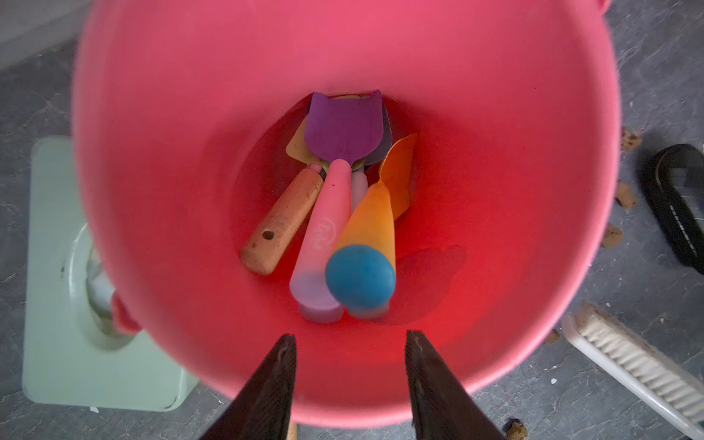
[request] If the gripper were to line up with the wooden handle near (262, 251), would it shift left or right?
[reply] Left
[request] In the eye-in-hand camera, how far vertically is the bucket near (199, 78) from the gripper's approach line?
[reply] 8.8 centimeters up
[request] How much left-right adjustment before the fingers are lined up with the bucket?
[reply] 6.9 centimeters left
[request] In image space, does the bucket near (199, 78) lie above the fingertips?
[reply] Yes
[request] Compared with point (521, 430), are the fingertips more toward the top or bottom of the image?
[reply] Top
